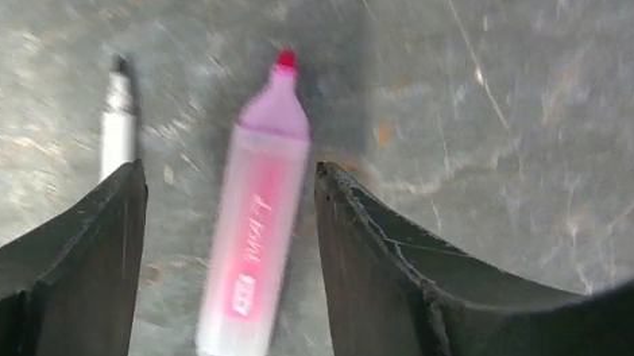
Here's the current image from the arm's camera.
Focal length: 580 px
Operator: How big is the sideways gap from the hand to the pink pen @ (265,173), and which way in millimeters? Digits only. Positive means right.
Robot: +10
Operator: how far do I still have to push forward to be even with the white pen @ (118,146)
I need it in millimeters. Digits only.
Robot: 25
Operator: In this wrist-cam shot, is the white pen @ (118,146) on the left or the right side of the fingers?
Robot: left
